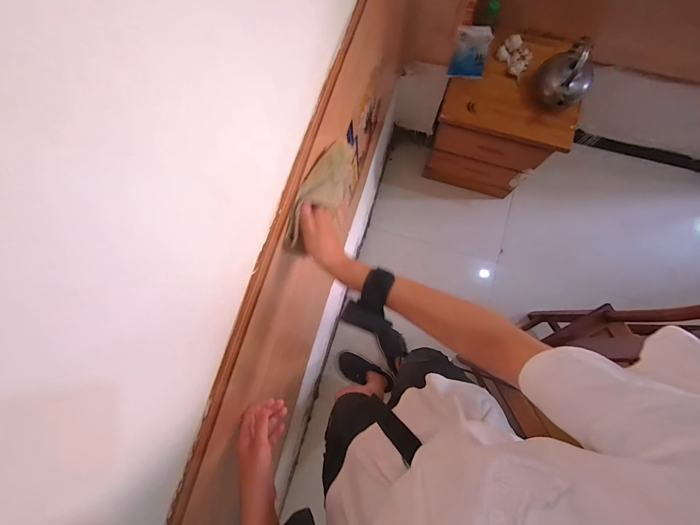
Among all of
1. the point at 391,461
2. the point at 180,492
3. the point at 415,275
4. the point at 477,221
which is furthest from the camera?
the point at 415,275

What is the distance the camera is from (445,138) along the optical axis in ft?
4.235

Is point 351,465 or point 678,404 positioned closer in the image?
point 678,404

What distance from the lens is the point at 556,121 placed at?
1052 mm

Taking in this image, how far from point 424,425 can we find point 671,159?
6.521 ft

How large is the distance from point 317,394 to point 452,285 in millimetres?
849

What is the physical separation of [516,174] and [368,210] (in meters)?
0.637

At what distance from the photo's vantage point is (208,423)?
1.180 feet

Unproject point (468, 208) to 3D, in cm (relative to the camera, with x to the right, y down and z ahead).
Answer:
(57.3, -26.4, 152.3)

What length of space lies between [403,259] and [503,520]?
59.20 inches

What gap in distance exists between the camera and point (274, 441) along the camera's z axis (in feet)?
1.638

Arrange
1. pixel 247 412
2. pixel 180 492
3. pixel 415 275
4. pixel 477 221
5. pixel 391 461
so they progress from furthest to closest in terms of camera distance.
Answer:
pixel 415 275 > pixel 477 221 > pixel 247 412 > pixel 391 461 > pixel 180 492

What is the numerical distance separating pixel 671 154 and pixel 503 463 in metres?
2.018

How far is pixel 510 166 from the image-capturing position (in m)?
1.277

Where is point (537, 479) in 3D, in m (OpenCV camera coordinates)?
(0.130, 0.150, 0.218)

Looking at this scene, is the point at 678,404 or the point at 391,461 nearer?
the point at 678,404

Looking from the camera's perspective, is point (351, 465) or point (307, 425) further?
point (307, 425)

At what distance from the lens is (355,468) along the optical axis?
1.535ft

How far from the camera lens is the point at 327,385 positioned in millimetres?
1396

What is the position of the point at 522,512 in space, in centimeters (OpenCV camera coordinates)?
(10.9, 15.8, 19.9)

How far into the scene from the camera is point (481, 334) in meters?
0.359

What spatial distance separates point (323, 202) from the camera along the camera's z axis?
47.7 centimetres

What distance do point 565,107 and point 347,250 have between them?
888 mm
